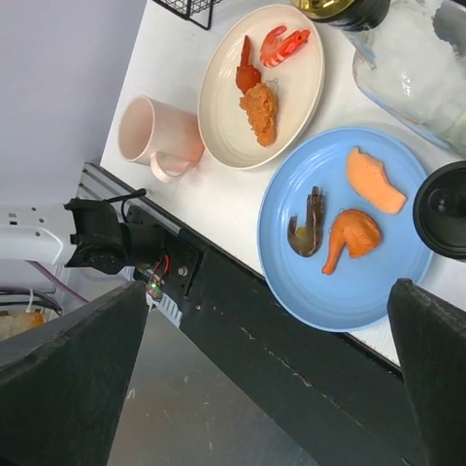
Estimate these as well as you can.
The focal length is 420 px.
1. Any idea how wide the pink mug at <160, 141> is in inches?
About 4.7 inches.
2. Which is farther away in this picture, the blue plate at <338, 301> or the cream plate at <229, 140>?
The cream plate.
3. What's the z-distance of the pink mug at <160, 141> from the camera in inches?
About 20.9 inches.
